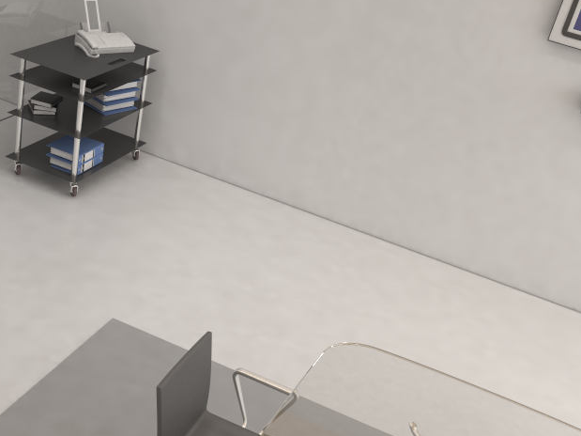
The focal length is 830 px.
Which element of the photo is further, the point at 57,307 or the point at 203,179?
the point at 203,179

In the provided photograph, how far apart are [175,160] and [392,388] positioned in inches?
143

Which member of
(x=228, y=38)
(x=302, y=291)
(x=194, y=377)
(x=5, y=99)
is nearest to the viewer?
(x=194, y=377)

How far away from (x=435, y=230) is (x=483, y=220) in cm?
34

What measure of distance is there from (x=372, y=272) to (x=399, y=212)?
1.89ft

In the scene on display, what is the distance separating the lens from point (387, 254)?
592cm

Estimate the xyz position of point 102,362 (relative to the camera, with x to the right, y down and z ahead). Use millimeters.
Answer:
(-954, 731, 4154)

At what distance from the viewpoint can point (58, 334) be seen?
429cm

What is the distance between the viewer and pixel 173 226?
5.58 meters

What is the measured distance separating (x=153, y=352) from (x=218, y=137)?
2.38 metres

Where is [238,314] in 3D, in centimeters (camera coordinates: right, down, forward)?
(-30, 56, 483)

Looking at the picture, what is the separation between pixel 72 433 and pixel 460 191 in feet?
10.6

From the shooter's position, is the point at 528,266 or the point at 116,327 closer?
the point at 116,327

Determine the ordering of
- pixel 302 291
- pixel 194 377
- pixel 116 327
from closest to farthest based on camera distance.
pixel 194 377 < pixel 116 327 < pixel 302 291

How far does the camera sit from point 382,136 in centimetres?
584

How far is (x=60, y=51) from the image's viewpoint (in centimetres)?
560

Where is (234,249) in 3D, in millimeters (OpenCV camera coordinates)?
(-373, 209, 5499)

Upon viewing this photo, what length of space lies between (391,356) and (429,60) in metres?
2.65

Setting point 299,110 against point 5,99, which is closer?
point 5,99

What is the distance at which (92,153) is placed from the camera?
5.73 meters

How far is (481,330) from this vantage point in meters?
5.28

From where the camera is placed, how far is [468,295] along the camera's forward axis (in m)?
5.65

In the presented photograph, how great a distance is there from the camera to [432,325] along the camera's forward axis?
5.20 meters
